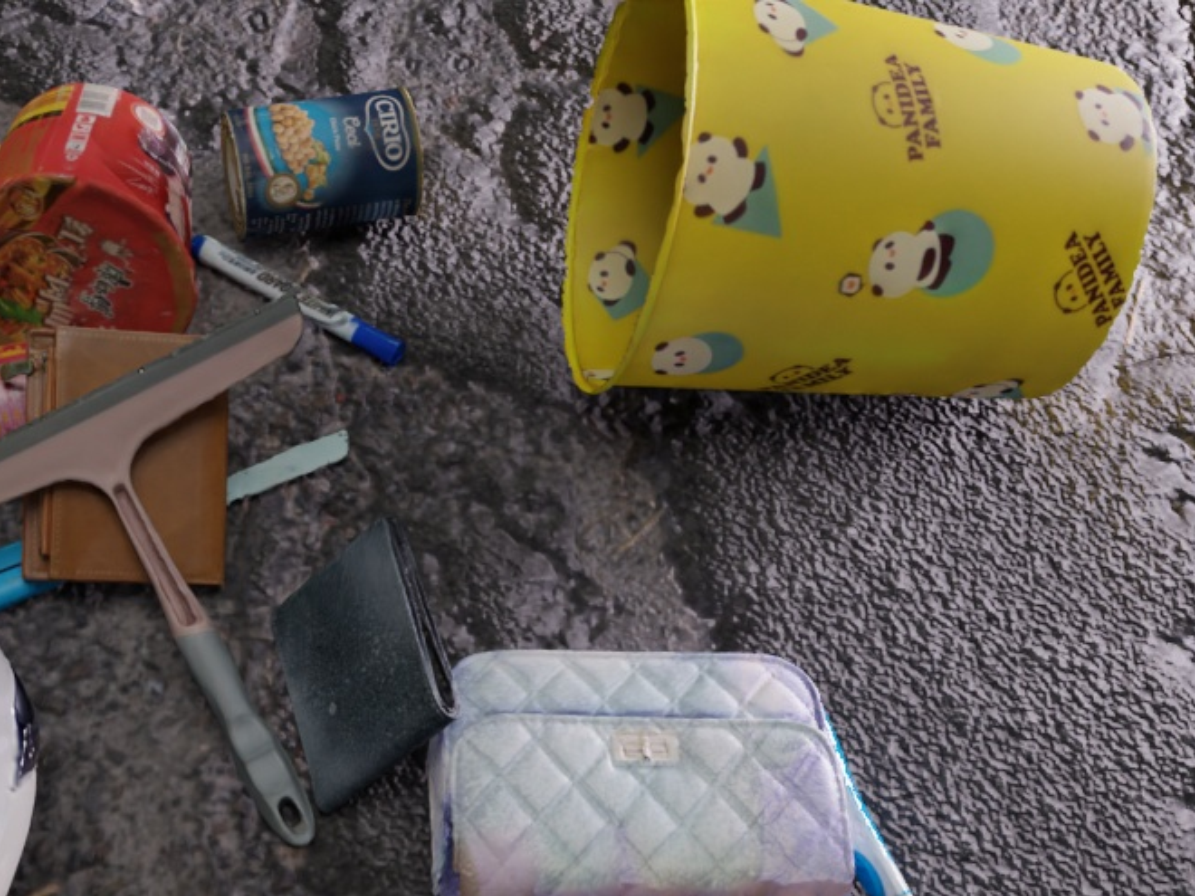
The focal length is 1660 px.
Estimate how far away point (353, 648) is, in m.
0.811
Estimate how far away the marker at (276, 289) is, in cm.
97.5
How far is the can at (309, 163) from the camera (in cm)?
98.9
